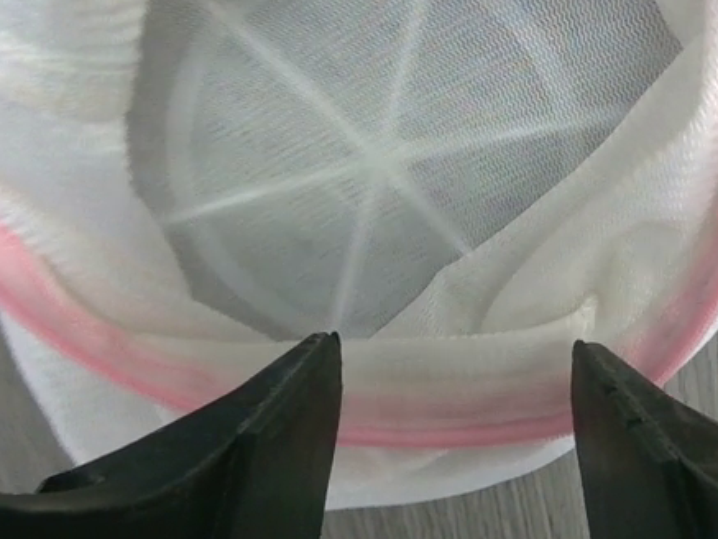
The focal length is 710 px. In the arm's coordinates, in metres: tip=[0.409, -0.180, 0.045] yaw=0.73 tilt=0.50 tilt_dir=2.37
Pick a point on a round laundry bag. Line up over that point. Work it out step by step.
Round laundry bag: pixel (401, 107)
Where the gripper would land: (456, 338)
Gap right in the picture ≈ -0.012 m
Gap up in the picture ≈ 0.046 m
Picture right, in the arm's axes = (cos(yaw), sin(yaw)) = (cos(0.73), sin(0.73)) = (0.745, 0.667)
Picture up, in the arm's axes = (-sin(yaw), cos(yaw)) = (-0.667, 0.745)
Move = gap right × picture right + gap up × picture up = -0.012 × (0.745, 0.667) + 0.046 × (-0.667, 0.745) = (-0.040, 0.026) m
New position = tip + move = (0.409, -0.180) + (-0.040, 0.026) = (0.369, -0.154) m
Length of the move = √((-0.040)² + 0.026²) = 0.048 m
Lined up to begin with (within 0.02 m)? 0.048 ≥ 0.02, so no
